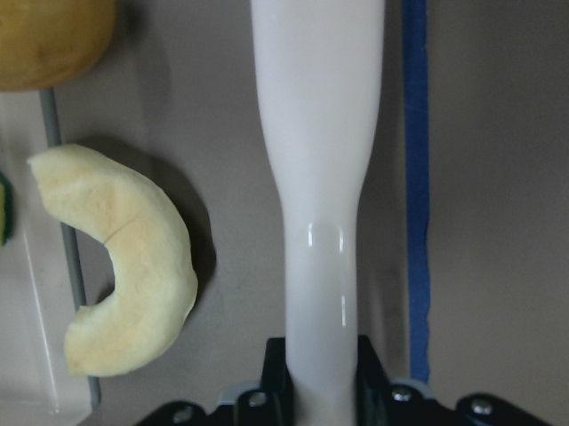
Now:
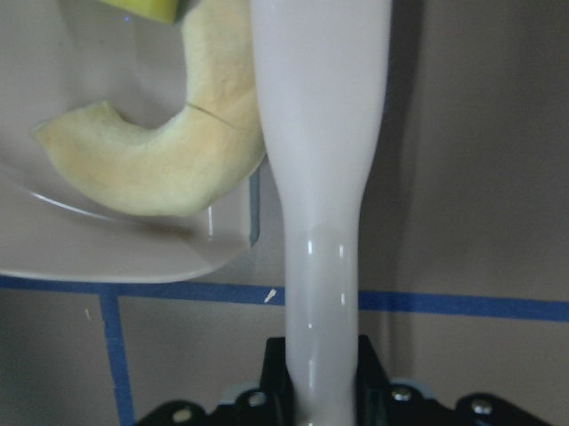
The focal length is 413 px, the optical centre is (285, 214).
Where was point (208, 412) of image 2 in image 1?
on the gripper
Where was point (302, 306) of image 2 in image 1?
moved
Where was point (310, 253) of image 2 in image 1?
moved
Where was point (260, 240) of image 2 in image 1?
[105, 404]
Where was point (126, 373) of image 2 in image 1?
out of view
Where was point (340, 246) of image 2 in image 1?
moved
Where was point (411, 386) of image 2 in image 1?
on the gripper
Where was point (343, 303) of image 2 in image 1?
moved
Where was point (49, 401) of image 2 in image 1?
out of view
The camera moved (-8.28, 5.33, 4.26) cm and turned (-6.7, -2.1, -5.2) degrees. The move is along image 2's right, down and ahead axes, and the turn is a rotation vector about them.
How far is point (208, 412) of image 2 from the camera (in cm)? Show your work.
Match in image 1: it moves with the camera, so can't triangulate
Depth by eye ~ 22.1 cm
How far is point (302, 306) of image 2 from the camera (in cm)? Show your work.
Match in image 1: it moved, so can't triangulate
Depth by eye ~ 12.8 cm
